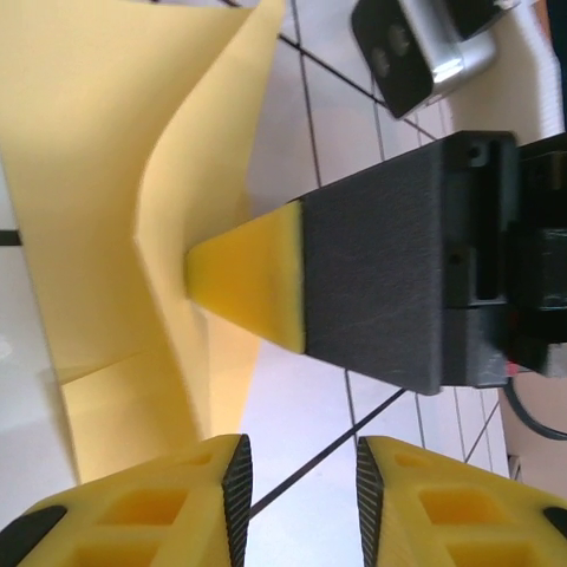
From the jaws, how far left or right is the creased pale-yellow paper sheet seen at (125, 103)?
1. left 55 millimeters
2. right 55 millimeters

1

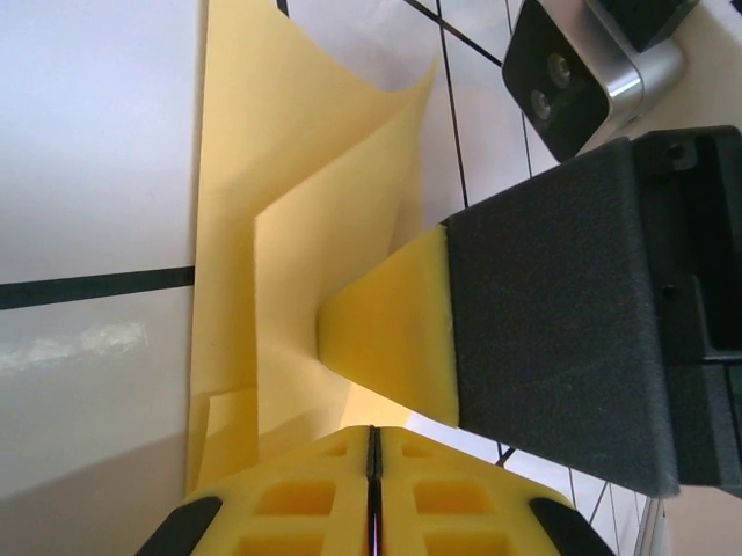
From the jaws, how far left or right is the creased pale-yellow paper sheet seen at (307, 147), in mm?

left 19 millimeters

